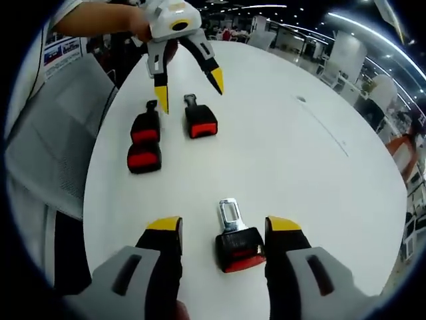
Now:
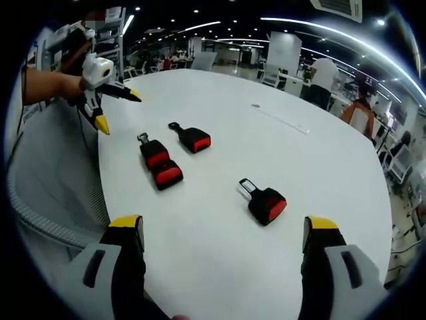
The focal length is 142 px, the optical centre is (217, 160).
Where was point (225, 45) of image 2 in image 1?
[290, 31]
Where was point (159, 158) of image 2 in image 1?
[145, 135]
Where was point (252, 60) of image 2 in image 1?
[315, 54]
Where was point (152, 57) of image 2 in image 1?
[213, 26]
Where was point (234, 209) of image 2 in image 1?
[198, 232]
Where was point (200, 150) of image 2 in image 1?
[201, 136]
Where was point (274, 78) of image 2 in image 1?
[333, 78]
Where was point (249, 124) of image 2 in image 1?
[285, 118]
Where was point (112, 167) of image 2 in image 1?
[109, 132]
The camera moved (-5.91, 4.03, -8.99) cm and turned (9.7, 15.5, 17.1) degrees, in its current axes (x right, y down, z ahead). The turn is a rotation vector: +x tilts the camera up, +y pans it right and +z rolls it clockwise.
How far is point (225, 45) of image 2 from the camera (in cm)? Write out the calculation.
Match in image 1: (290, 31)
Lens distortion: too large to triangulate
Depth by eye ~ 521.9 cm
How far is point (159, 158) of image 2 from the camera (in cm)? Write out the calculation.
Match in image 1: (145, 135)
Lens distortion: too large to triangulate
Depth by eye ~ 25.6 cm
